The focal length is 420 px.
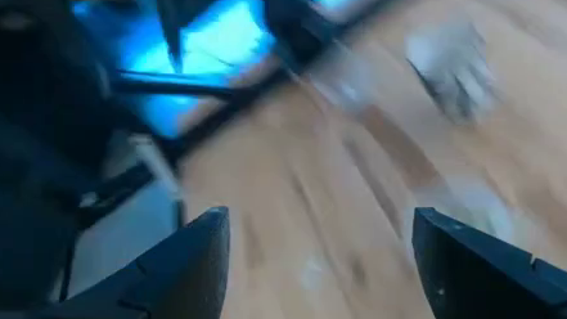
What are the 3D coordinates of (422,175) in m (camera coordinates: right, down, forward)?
(0.168, 0.019, 0.506)

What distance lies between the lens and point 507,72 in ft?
1.68

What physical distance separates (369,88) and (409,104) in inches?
3.16

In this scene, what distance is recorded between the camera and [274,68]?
2.593ft

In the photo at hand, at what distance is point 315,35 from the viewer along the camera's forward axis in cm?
72.4

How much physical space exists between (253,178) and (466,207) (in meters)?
0.33

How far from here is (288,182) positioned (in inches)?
24.51

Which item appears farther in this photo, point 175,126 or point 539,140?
point 175,126

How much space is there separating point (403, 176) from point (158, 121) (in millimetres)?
473

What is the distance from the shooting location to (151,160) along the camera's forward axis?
29.03 inches

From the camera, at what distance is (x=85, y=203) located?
2.469 feet

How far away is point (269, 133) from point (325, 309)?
316 mm

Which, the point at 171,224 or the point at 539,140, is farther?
the point at 171,224

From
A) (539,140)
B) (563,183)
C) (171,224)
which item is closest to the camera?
(563,183)

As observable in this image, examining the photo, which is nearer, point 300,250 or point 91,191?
point 300,250

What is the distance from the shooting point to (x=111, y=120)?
76.8cm

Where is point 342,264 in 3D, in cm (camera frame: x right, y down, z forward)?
(7.1, 12.6, 50.4)

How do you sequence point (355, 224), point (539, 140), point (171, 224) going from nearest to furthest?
1. point (539, 140)
2. point (355, 224)
3. point (171, 224)

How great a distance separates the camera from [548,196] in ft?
1.36

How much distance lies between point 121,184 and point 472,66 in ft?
2.05

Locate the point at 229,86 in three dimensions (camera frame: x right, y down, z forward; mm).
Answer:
(-101, -136, 778)

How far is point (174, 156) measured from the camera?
31.86 inches

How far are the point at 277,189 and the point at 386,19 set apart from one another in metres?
0.34
